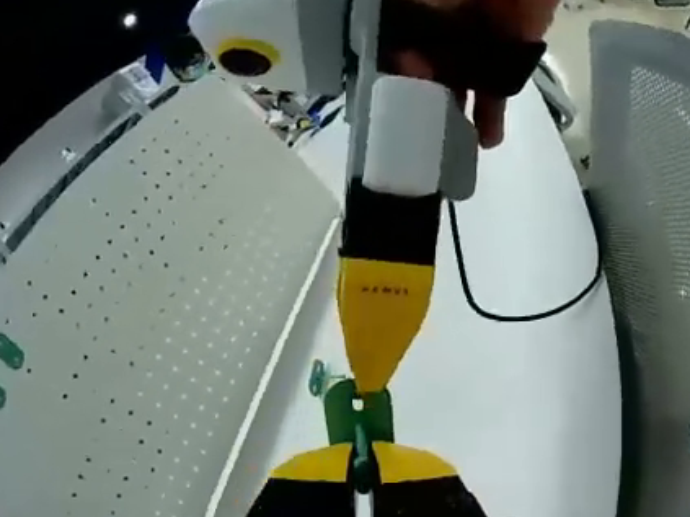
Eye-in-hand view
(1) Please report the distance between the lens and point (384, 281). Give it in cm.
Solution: Point (384, 281) sits about 9.6 centimetres away.
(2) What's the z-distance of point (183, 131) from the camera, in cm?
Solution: Roughly 45.3 centimetres.
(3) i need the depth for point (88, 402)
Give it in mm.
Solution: Depth: 277 millimetres.
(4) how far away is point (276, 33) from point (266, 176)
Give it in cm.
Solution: About 46.6 centimetres.
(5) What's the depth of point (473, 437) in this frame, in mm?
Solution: Approximately 220 millimetres.
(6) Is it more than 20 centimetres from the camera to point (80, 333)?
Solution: Yes
